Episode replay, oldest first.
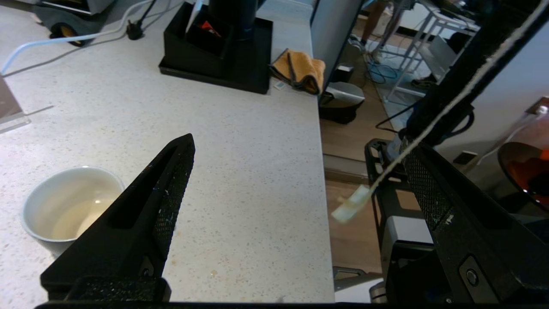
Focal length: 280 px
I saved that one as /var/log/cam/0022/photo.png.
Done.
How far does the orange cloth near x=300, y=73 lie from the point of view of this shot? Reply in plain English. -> From the lens, the orange cloth near x=300, y=73 is about 67.9 centimeters away.
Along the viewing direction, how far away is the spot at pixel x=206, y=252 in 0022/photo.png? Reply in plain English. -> The distance from the camera to the spot at pixel x=206, y=252 in 0022/photo.png comes out to 38.1 centimeters.
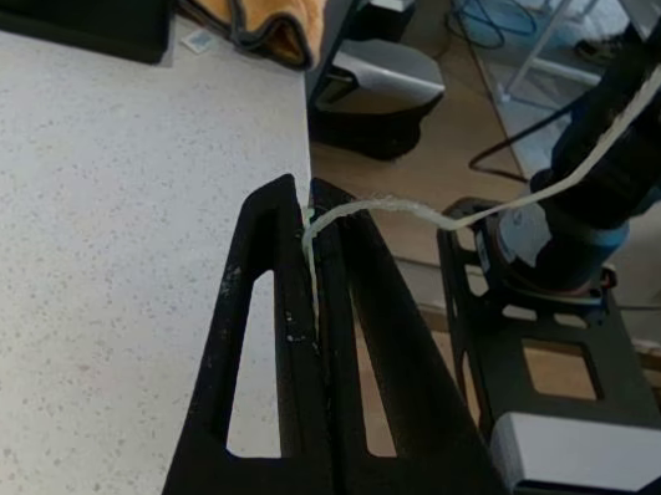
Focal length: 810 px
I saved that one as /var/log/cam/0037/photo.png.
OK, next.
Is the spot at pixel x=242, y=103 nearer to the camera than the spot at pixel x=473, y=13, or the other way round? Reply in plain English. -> Comparing the spot at pixel x=473, y=13 and the spot at pixel x=242, y=103, the smaller distance from the camera belongs to the spot at pixel x=242, y=103.
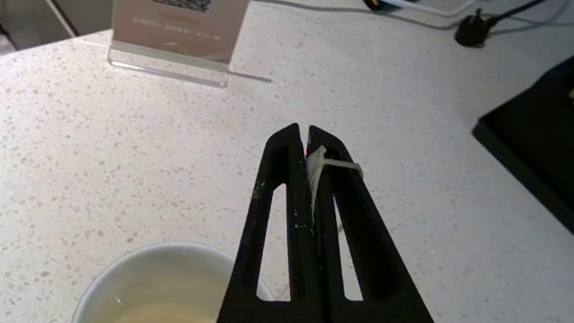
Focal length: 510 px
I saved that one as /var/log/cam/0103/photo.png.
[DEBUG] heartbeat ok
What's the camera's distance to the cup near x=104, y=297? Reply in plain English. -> The estimated depth of the cup near x=104, y=297 from the camera is 20.9 centimeters.
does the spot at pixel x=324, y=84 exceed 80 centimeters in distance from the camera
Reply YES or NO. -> NO
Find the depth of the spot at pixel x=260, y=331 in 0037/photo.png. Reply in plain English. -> From the lens, the spot at pixel x=260, y=331 in 0037/photo.png is about 48.1 centimeters away.
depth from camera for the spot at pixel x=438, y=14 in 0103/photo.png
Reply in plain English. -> From the look of it, the spot at pixel x=438, y=14 in 0103/photo.png is 56.7 centimeters from the camera.
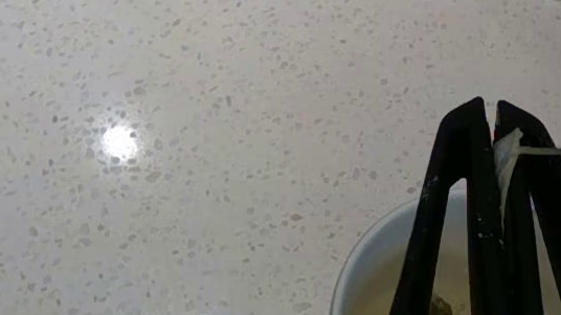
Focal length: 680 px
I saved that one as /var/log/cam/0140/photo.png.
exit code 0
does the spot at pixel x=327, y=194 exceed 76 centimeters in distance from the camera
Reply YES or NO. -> NO
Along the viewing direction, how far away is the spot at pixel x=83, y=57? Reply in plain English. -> The z-distance from the camera to the spot at pixel x=83, y=57 is 34.6 centimeters.
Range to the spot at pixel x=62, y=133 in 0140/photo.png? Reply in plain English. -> The depth of the spot at pixel x=62, y=133 in 0140/photo.png is 32.6 centimeters.
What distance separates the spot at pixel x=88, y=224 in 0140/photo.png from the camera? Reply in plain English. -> The spot at pixel x=88, y=224 in 0140/photo.png is at a depth of 30.5 centimeters.
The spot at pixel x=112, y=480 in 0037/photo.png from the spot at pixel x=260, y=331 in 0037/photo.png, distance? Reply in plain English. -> The spot at pixel x=260, y=331 in 0037/photo.png lies at a distance from the spot at pixel x=112, y=480 in 0037/photo.png of about 12.5 centimeters.
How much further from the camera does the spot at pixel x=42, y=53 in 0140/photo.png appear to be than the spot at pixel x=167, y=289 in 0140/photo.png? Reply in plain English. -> From the camera, the spot at pixel x=42, y=53 in 0140/photo.png is more distant than the spot at pixel x=167, y=289 in 0140/photo.png by 5.6 centimeters.
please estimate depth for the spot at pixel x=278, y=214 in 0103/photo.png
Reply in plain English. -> Looking through the camera, the spot at pixel x=278, y=214 in 0103/photo.png is about 37.0 centimeters away.
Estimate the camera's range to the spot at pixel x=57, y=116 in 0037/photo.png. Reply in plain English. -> Relative to the camera, the spot at pixel x=57, y=116 in 0037/photo.png sits at a depth of 55.6 centimeters.
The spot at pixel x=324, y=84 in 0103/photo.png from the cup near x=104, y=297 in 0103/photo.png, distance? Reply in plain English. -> distance from the spot at pixel x=324, y=84 in 0103/photo.png to the cup near x=104, y=297 in 0103/photo.png is roughly 31.0 centimeters
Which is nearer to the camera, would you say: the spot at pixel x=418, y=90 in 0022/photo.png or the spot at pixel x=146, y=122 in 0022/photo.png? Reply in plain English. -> Weighing the spot at pixel x=418, y=90 in 0022/photo.png against the spot at pixel x=146, y=122 in 0022/photo.png for camera distance, the nearer is the spot at pixel x=146, y=122 in 0022/photo.png.
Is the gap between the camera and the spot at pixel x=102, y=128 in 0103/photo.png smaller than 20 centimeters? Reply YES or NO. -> NO
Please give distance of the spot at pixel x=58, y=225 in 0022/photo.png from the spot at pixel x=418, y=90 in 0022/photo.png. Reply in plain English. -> The distance separating the spot at pixel x=58, y=225 in 0022/photo.png and the spot at pixel x=418, y=90 in 0022/photo.png is roughly 278.0 centimeters.
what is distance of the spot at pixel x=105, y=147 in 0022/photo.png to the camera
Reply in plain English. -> The distance between the lens and the spot at pixel x=105, y=147 in 0022/photo.png is 44.1 centimeters.
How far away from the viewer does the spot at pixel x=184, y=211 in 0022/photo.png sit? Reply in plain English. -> The photo places the spot at pixel x=184, y=211 in 0022/photo.png at a depth of 41.1 centimeters.
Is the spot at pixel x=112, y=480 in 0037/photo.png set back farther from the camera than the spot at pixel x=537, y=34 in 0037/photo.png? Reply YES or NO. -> NO
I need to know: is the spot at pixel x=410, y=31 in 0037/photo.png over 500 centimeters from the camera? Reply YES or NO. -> NO
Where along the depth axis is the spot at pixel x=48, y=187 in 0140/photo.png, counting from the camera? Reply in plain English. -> From the look of it, the spot at pixel x=48, y=187 in 0140/photo.png is 31.3 centimeters from the camera.
